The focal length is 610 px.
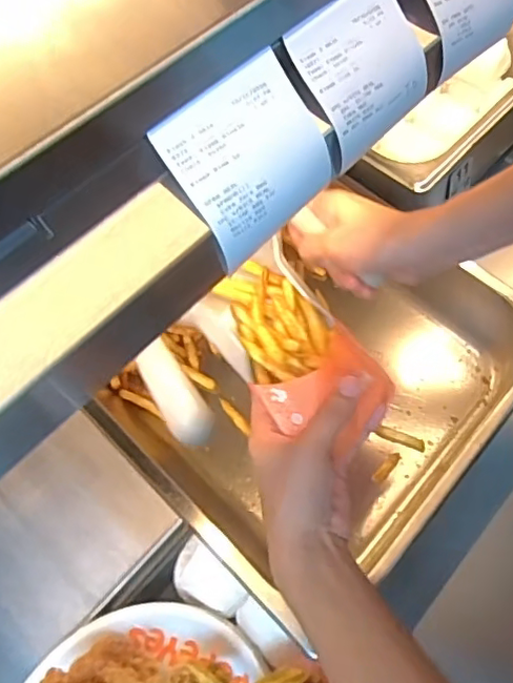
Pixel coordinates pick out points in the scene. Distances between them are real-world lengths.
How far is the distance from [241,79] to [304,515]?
0.272 metres

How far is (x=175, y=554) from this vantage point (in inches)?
23.74

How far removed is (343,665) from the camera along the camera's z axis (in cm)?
36.6

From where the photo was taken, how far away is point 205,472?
607 mm

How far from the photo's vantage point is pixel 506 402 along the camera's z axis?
0.484 metres

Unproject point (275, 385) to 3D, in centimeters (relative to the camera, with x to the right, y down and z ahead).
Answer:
(1.9, 2.7, 45.3)

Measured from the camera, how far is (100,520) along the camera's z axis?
0.620 metres

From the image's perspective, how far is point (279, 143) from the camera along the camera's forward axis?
306 millimetres

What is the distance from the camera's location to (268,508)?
43.2 cm

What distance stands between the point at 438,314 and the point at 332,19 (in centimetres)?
36.7

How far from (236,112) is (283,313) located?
0.198 meters

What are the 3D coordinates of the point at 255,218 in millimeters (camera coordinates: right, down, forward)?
(2, -66, 312)

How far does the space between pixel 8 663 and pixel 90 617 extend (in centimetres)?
7.3

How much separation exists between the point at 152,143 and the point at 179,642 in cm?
44.2

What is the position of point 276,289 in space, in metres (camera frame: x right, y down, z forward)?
(0.021, -0.045, 0.486)

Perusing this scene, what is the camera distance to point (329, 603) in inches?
15.27

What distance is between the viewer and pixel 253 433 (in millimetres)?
463

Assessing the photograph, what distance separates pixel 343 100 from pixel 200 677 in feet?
1.367
